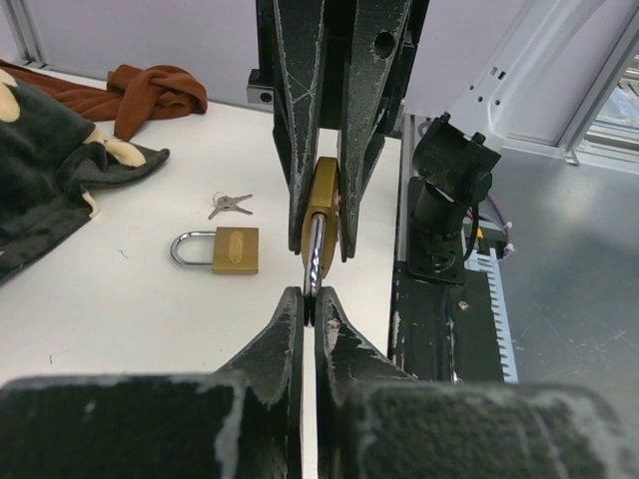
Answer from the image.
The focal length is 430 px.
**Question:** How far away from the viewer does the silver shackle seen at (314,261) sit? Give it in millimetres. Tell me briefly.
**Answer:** The silver shackle seen at (314,261) lies at roughly 148 mm from the camera.

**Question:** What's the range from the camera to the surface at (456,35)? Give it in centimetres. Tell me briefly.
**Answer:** Along the camera's viewing axis, the surface at (456,35) is 70 cm out.

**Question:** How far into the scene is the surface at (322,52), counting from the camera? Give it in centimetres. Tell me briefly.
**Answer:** Seen from the camera, the surface at (322,52) lies at a depth of 16 cm.

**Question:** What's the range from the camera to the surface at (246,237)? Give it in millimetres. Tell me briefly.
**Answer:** Measured from the camera, the surface at (246,237) is 506 mm away.

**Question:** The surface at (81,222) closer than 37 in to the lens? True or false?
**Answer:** true

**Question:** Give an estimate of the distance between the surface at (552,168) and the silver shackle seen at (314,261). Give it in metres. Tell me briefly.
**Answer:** The surface at (552,168) and the silver shackle seen at (314,261) are 0.72 m apart.

